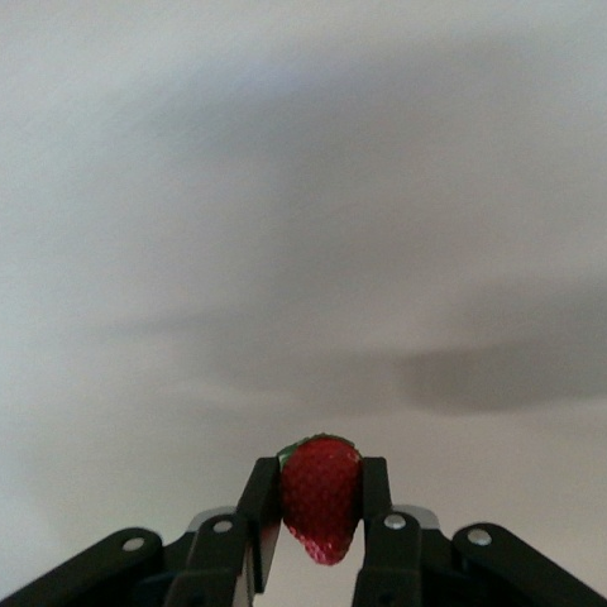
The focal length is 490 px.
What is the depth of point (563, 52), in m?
0.135
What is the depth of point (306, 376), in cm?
21.6
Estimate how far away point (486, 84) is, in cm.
14.4
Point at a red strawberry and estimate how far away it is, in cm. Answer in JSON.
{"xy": [320, 474], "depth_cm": 14.6}
